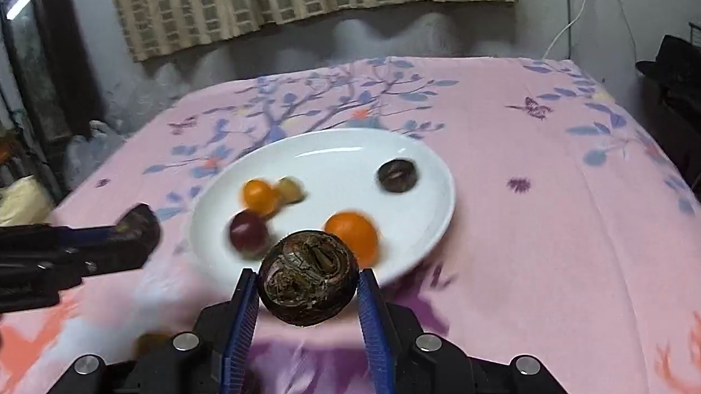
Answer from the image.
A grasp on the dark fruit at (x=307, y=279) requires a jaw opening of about 4 centimeters.
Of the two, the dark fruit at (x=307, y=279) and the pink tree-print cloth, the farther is the pink tree-print cloth.
